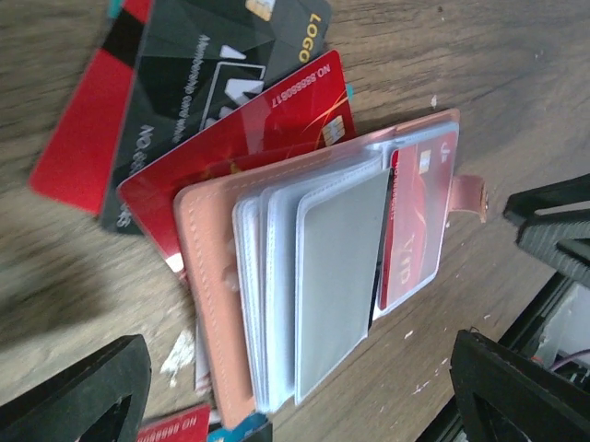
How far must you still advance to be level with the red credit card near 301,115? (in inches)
The red credit card near 301,115 is 2.1 inches ahead.
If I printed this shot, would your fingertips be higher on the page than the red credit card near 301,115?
No.
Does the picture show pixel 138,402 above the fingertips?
No.
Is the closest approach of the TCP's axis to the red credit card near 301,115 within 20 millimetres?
No.
